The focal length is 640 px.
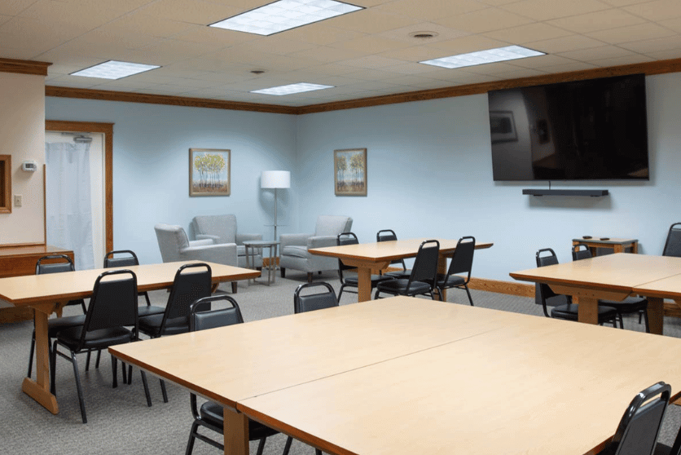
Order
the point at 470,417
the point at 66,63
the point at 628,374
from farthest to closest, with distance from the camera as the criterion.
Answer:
1. the point at 66,63
2. the point at 628,374
3. the point at 470,417

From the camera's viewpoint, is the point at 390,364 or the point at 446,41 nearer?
the point at 390,364

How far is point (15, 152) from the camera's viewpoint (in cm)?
666

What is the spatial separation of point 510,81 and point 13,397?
6270mm

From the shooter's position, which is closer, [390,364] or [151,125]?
[390,364]

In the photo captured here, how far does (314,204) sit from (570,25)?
6.27 meters

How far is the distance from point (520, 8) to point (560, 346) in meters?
2.84

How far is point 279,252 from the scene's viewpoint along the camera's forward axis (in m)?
10.0

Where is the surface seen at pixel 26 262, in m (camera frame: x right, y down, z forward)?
(-3.01, 0.34, 6.14)

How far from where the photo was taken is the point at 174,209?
953 cm

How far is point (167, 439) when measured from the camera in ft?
11.8

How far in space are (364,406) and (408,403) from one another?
0.45 feet

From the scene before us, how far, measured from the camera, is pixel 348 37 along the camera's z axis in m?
5.48

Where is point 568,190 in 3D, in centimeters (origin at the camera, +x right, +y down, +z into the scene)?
(265, -43, 740)

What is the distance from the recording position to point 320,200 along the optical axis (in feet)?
35.0

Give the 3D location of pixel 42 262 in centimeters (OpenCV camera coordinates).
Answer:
(-283, 33, 610)

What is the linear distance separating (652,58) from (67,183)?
719 cm

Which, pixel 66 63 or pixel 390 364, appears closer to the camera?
pixel 390 364

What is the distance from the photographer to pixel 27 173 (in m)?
6.75

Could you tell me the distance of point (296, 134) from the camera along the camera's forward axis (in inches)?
436

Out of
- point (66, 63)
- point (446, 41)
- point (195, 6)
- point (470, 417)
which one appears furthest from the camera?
point (66, 63)

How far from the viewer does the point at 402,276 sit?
21.1 ft

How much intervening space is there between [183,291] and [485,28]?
314 centimetres
